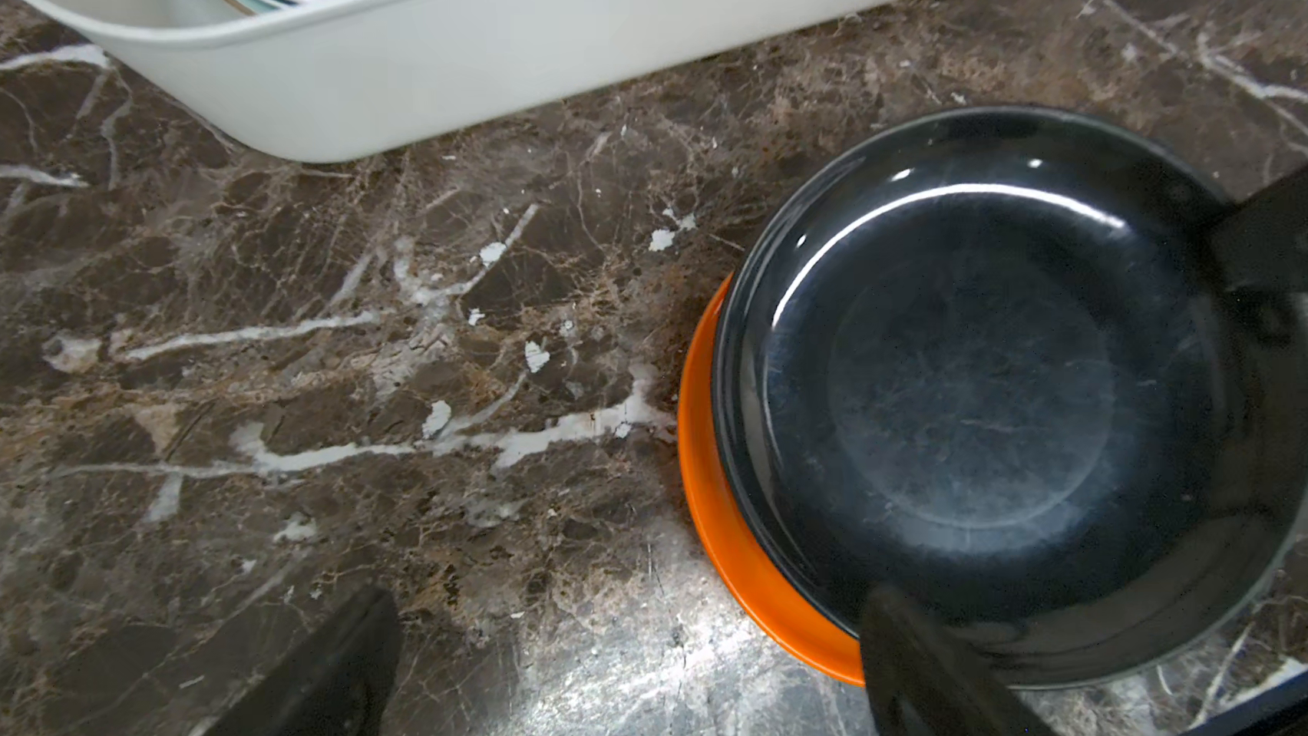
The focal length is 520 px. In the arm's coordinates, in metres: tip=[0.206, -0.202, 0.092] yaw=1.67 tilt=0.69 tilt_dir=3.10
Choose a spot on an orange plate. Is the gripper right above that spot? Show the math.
Orange plate: at (784, 613)
Where the gripper would land: (593, 543)
Error right in the image: about 0.060 m
Error up in the image: about -0.019 m
Image right, in the arm's axes = (cos(yaw), sin(yaw)) = (cos(1.67), sin(1.67)) = (-0.099, 0.995)
Image up, in the arm's axes = (-sin(yaw), cos(yaw)) = (-0.995, -0.099)
Move = error right * image right + error up * image up = 0.060 * (-0.099, 0.995) + (-0.019) * (-0.995, -0.099) = (0.013, 0.062) m
Target = tip + move = (0.206, -0.202) + (0.013, 0.062) = (0.219, -0.140) m
Length of the move = sqrt(0.013^2 + 0.062^2) = 0.063 m
Lined up (within 0.02 m)? 0.063 >= 0.02, so no
